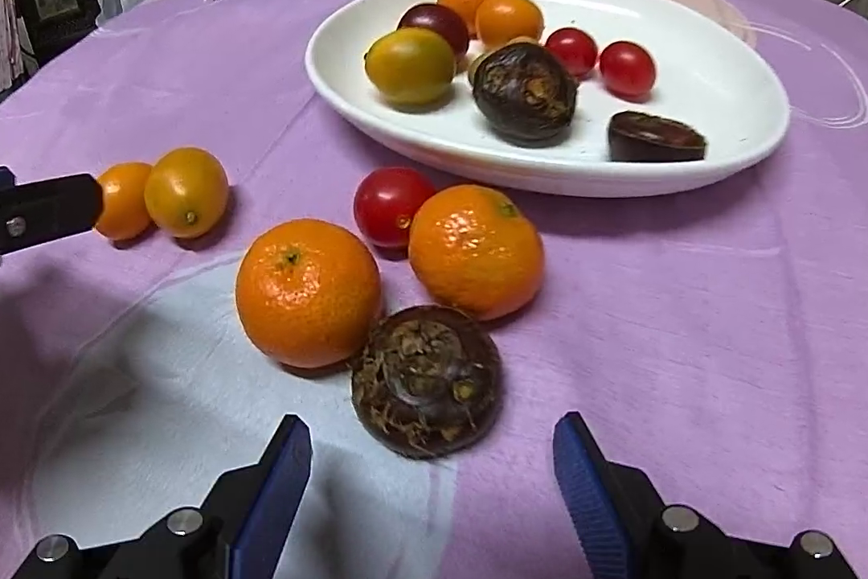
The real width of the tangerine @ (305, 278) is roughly 4.3 centimeters.
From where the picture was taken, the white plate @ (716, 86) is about 23.0 centimeters away.
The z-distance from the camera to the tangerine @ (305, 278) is 13.2 centimeters.
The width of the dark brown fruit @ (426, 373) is 4.0 centimeters.
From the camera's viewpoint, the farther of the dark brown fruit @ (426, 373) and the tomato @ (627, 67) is the tomato.
